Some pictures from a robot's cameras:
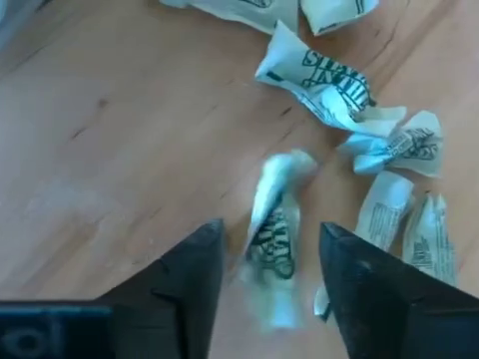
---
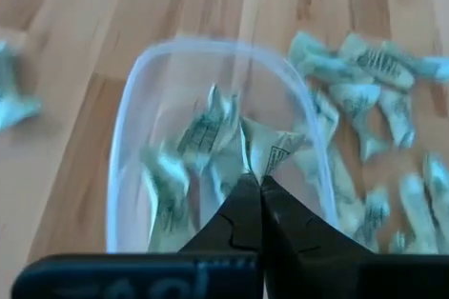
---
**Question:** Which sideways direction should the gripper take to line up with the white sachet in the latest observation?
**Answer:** right

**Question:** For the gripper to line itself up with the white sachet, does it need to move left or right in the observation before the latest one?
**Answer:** right

